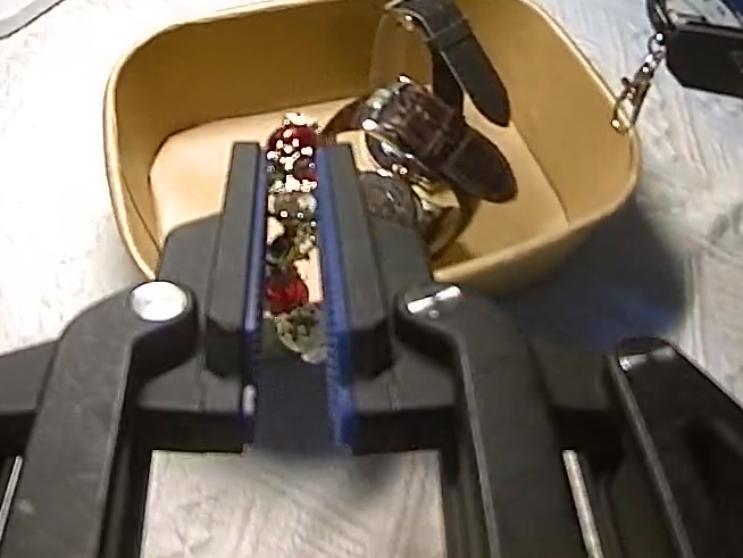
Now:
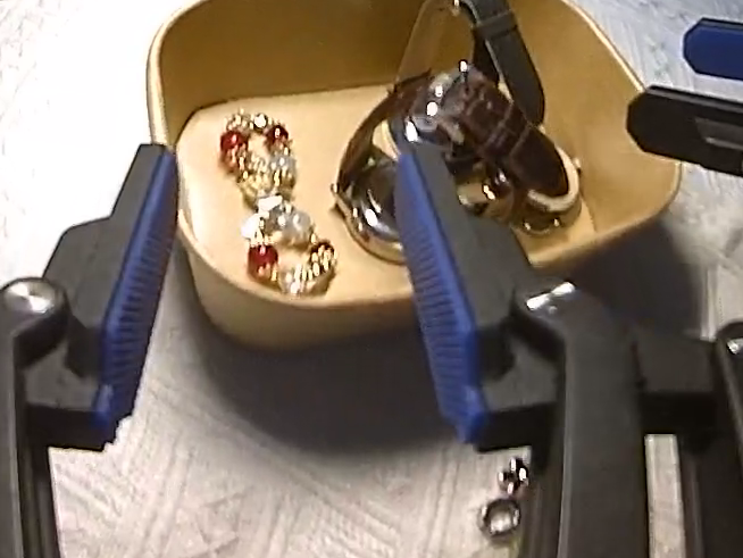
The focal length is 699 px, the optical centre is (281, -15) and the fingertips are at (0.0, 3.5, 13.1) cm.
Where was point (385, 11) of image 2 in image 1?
[348, 26]
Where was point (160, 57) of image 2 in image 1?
[116, 91]
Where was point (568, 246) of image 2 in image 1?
[544, 238]
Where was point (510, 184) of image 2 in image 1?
[456, 189]
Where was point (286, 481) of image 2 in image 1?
[256, 483]
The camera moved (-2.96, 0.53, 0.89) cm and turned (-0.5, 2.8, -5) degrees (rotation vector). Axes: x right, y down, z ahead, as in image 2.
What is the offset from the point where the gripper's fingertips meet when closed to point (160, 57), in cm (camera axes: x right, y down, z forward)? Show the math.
Match in image 1: (116, 91)
Lens distortion: small
Corrected for the turn = (116, 91) rotated by (0.5, -2.8, 5) degrees = (71, 70)
Shift in x = 71 - 160 = -89 px
Pixels from centre = 71 - 281 = -210 px
Depth = (focal length × move right - pixels from centre × move ahead) / shift = (699 × (-2.96) - (-210) × 0.89) / (-89) = (-2069.04 - (-186.9)) / (-89) = -1882.14 / (-89) = 21.1 cm
Right of the camera = (x - centre x) × depth / focal length = (160 - 281) × 21.1 / 699 = -3.7 cm
Down from the camera = (y - centre y) × depth / focal length = (57 - (-15)) × 21.1 / 699 = 2.2 cm
Offset = (right, down, depth) - fingertips = (-3.7, 2.2, 21.1) - (0.0, 3.5, 13.1) = (-3.7, -1.3, 8.0) cm
Would closing now pinch that exact spot? no
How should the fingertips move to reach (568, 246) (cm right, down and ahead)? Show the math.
Match in image 1: (544, 238)
Lens distortion: too large to triangulate
Depth ≈ 17.0 cm
Right of the camera ≈ 7.8 cm
Down from the camera ≈ 7.1 cm
Offset = (right, down, depth) - fingertips = (7.8, 7.1, 17.0) - (0.0, 3.5, 13.1) = (7.8, 3.6, 3.9) cm
Would closing now pinch that exact spot? no
